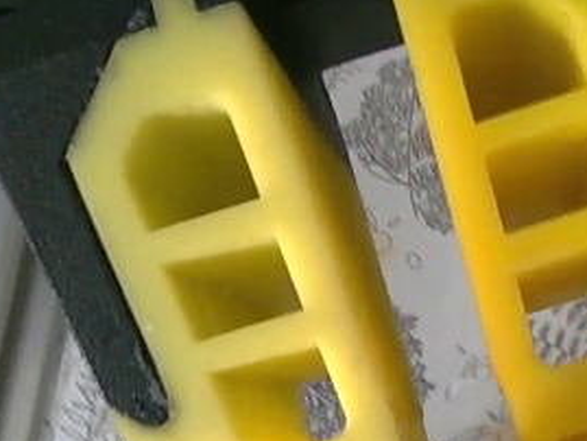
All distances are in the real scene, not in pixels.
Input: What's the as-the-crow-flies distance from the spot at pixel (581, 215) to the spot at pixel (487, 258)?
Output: Straight line: 1.0 cm.
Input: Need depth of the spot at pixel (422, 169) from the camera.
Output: Maybe 30.2 cm.
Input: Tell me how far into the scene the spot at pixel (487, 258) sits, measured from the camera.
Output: It's 7.7 cm away.
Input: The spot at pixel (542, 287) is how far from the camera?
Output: The depth is 8.1 cm.
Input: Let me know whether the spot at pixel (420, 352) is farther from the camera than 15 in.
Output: No
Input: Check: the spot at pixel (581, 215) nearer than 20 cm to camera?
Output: Yes
